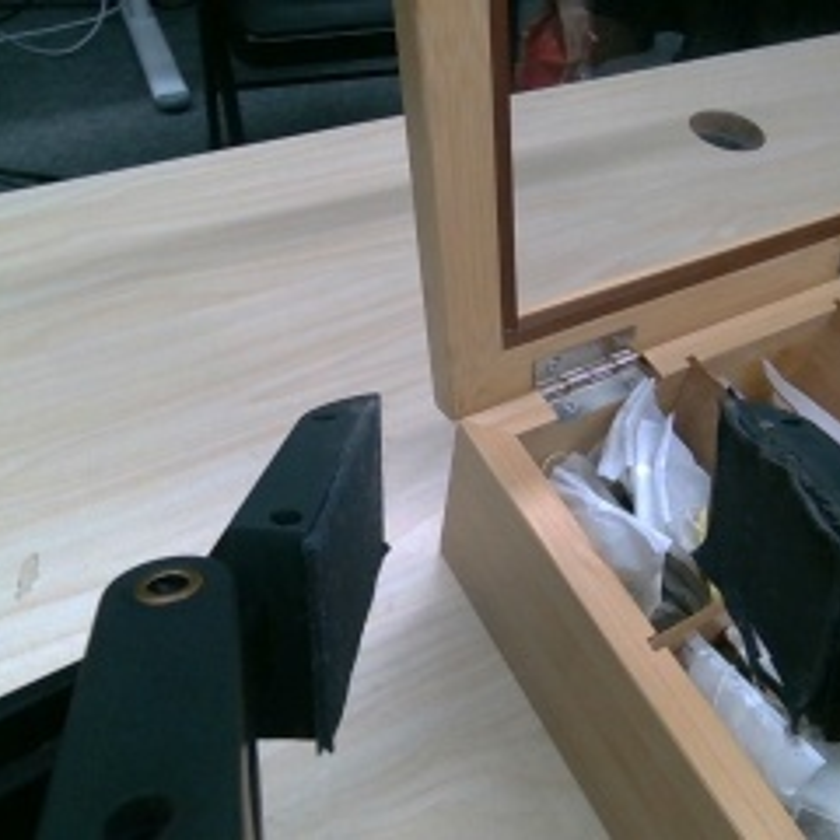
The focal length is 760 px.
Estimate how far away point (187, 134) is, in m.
1.506
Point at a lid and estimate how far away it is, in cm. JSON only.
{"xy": [642, 201], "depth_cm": 23.0}
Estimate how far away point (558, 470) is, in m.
0.214
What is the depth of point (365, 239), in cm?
37.8
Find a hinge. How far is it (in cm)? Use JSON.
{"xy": [586, 376], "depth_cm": 23.2}
